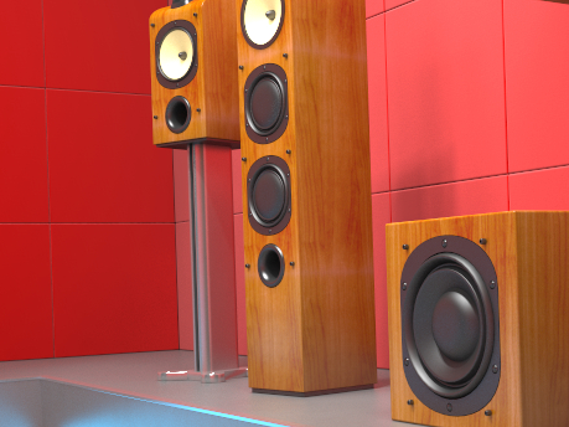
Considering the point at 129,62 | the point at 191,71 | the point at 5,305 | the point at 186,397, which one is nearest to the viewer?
the point at 186,397

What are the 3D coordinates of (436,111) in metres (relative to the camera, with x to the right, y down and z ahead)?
(0.40, -0.27, 2.88)

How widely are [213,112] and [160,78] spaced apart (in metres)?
0.20

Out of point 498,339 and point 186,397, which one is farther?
point 186,397

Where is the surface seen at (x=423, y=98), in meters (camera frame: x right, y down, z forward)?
(0.37, -0.30, 2.94)

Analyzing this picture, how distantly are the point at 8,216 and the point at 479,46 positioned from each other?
2.04 m

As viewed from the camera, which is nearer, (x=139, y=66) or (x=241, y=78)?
(x=241, y=78)

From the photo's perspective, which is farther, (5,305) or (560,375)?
(5,305)

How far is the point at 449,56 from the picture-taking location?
9.31 feet

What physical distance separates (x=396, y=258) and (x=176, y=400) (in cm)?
73

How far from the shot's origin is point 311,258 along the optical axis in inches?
97.2

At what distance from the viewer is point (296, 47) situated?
2.48 meters

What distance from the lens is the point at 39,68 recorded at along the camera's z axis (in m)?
4.16

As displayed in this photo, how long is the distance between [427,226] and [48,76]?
2.60m

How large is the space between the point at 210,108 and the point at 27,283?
1.47m

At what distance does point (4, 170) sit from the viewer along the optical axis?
407 centimetres

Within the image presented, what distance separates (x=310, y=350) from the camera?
2.45 metres

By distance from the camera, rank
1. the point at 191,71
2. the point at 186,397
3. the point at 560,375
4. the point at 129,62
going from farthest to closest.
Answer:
the point at 129,62, the point at 191,71, the point at 186,397, the point at 560,375

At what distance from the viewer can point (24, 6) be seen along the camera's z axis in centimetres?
415

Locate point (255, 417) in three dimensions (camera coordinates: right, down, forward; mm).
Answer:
(-54, 388, 2080)

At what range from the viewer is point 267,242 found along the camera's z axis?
8.32ft

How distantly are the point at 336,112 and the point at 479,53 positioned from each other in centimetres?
44

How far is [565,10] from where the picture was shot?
247 cm
